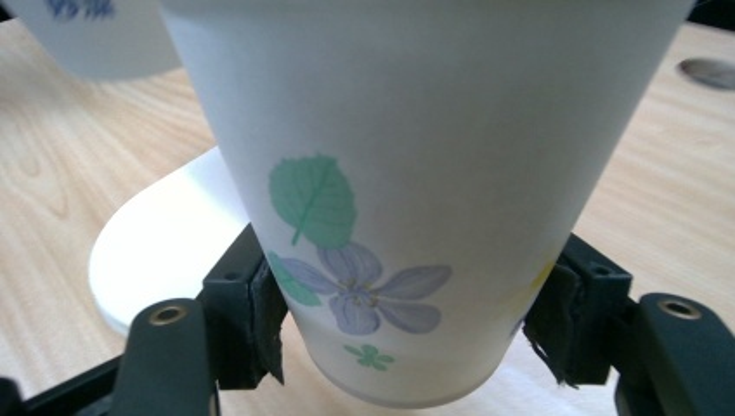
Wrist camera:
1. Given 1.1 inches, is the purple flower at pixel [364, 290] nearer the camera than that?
No
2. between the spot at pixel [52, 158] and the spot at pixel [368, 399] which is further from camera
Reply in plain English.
Probably the spot at pixel [52, 158].
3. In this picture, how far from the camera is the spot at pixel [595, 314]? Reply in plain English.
About 2.7 inches.
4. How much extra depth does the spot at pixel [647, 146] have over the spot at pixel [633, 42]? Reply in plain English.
It's 7.6 inches deeper.
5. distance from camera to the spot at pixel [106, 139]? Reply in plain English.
Roughly 9.6 inches from the viewpoint.
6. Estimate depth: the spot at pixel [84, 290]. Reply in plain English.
It's about 6.7 inches away.
